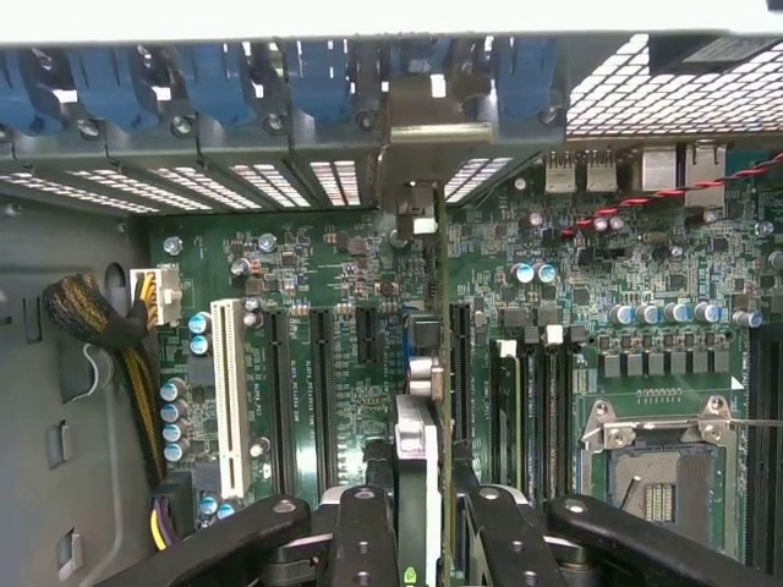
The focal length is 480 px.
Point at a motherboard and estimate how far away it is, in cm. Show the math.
Position in the image: (602, 339)
Edges: (166, 326), (747, 363)
Size in the image = √((747 - 166)² + (363 - 326)²) = 582 px
Physical size ≈ 27.1 cm
Depth = focal length · physical size / size in the image = 480 · 27.1 / 582 = 22.4 cm
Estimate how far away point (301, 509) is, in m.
0.101
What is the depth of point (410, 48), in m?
0.098
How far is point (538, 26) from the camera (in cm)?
6.7
